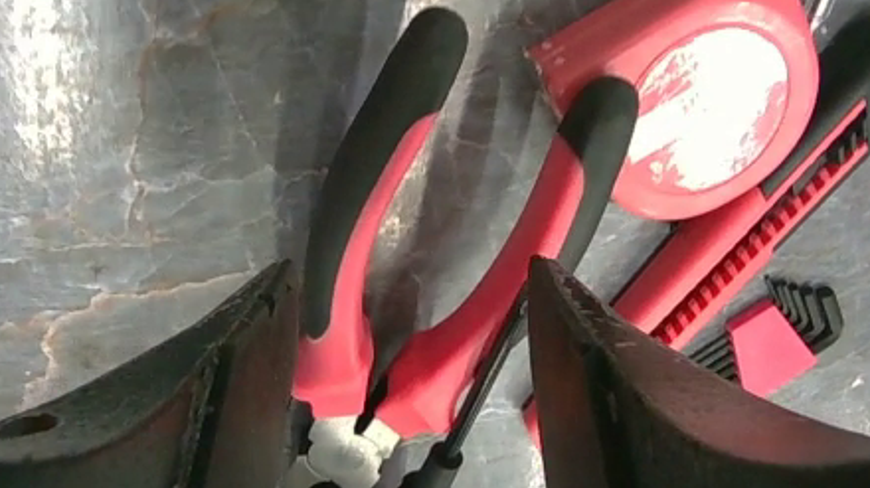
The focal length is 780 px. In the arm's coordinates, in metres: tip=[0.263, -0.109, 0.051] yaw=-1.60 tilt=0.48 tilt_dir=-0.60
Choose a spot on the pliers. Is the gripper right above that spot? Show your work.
Pliers: at (333, 475)
Where the gripper would land: (387, 236)
Gap right in the image ~ -0.014 m
Gap up in the image ~ -0.081 m
Image right, in the arm's axes = (cos(yaw), sin(yaw)) = (cos(-1.60), sin(-1.60)) = (-0.029, -1.000)
Image up, in the arm's axes = (-sin(yaw), cos(yaw)) = (1.000, -0.029)
Move = gap right * image right + gap up * image up = -0.014 * (-0.029, -1.000) + (-0.081) * (1.000, -0.029) = (-0.081, 0.016) m
Goal = tip + move = (0.263, -0.109) + (-0.081, 0.016) = (0.182, -0.093) m
Length of the move = sqrt((-0.081)**2 + 0.016**2) = 0.083 m
Lined up (within 0.02 m)? 0.083 >= 0.02, so no
